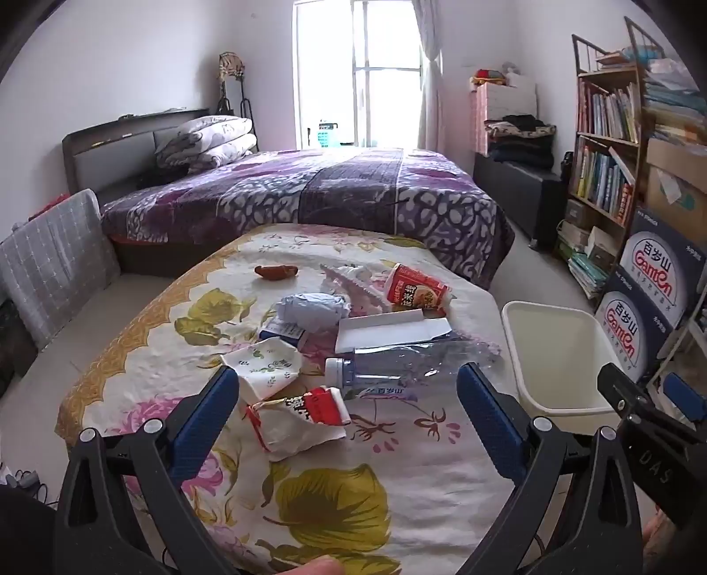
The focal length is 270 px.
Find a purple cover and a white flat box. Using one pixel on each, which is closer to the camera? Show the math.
Purple cover: pixel (309, 190), depth ≈ 70.6 cm
White flat box: pixel (389, 330), depth ≈ 31.7 cm
Compare the depths: 31.7 < 70.6
Closer: white flat box
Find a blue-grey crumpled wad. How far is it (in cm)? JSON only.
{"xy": [309, 308], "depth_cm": 32.8}
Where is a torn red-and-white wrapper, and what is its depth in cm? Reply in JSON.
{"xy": [301, 420], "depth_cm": 20.7}
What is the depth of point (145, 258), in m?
0.983
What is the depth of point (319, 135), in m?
2.522
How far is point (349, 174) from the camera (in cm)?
80.8
